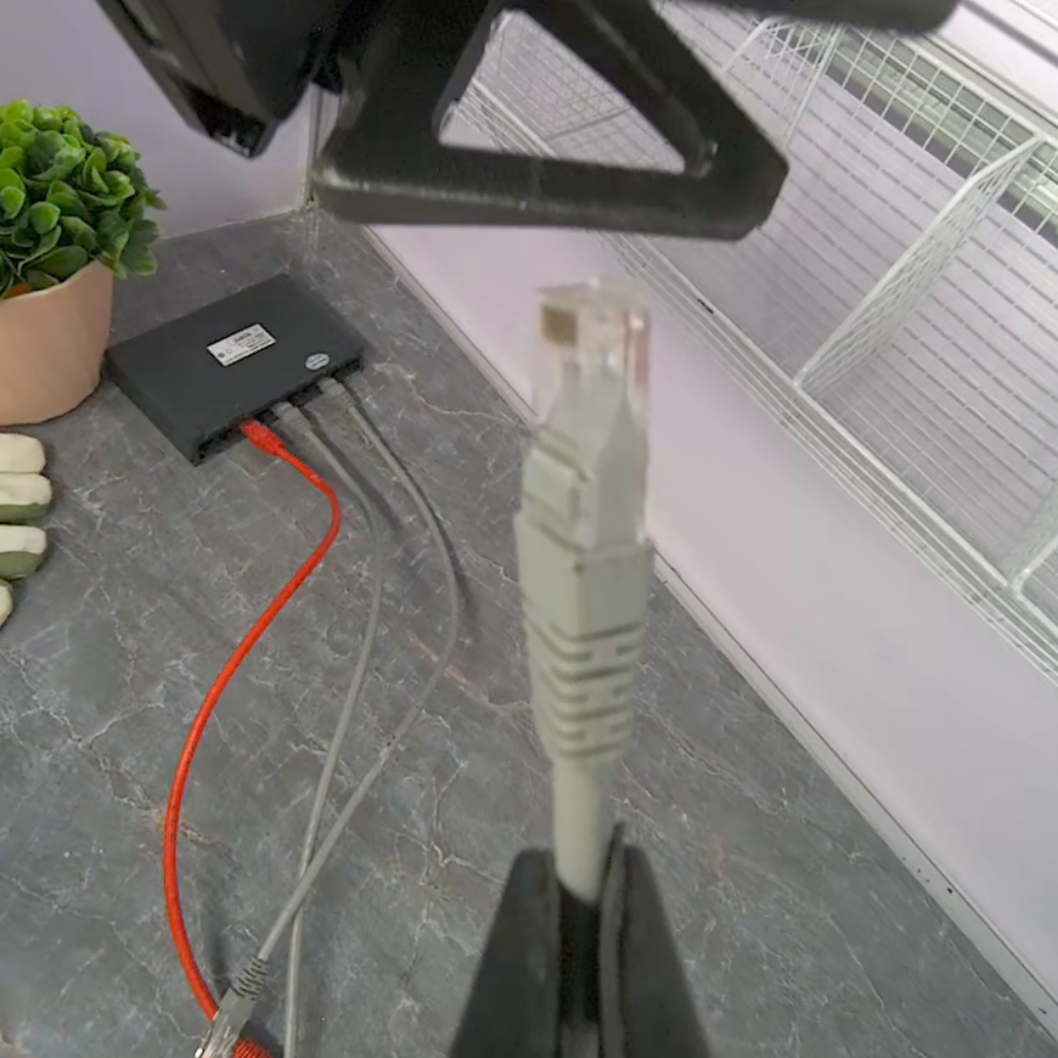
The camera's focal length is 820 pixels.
Which side border of the image, right or left, has less space between it and the black box at (204,373)? Answer: Left.
Which border of the frame, left or right, lies furthest from the black box at (204,373)? Answer: Right.
